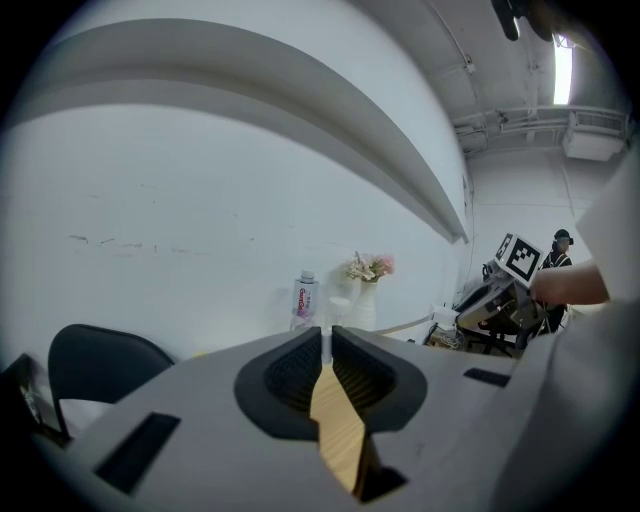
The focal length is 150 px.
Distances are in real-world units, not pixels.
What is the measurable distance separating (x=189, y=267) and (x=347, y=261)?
46.6 cm

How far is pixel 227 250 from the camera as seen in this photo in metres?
0.315

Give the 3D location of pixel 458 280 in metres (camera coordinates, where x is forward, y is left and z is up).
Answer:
(1.785, -2.026, -0.403)

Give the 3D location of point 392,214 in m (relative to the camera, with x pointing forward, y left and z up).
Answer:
(0.688, -0.342, 0.192)

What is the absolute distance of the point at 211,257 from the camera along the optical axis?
295 mm

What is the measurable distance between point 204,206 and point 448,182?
131.5cm

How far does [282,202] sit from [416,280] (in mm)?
993

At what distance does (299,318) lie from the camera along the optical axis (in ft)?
1.131

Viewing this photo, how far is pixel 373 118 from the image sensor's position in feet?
1.264

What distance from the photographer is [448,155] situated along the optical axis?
0.875m

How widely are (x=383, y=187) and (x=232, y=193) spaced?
2.001 feet

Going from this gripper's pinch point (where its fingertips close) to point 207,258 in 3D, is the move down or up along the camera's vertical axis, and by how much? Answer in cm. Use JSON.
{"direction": "up", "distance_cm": 4.2}

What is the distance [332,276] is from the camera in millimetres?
502

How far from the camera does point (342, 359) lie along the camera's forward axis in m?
0.089

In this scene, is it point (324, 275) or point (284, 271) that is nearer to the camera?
point (284, 271)

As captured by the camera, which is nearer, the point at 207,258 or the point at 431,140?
the point at 207,258

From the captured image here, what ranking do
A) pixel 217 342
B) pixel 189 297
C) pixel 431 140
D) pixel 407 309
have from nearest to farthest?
pixel 189 297
pixel 217 342
pixel 431 140
pixel 407 309

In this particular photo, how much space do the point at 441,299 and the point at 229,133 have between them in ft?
7.492

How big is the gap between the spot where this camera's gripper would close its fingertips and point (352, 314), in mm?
400

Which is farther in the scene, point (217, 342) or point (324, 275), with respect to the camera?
point (324, 275)

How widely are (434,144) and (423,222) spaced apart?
51.8 cm

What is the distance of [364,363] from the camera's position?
0.226ft

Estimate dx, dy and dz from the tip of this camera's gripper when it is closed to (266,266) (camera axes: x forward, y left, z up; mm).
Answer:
(262, 153, 20)

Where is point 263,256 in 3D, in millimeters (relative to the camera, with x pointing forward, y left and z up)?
(366, 150, -7)

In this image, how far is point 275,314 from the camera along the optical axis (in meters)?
0.394

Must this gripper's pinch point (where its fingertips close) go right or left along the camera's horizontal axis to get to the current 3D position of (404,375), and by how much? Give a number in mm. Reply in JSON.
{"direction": "right", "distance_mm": 26}

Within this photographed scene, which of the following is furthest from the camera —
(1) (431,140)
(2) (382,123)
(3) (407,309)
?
(3) (407,309)
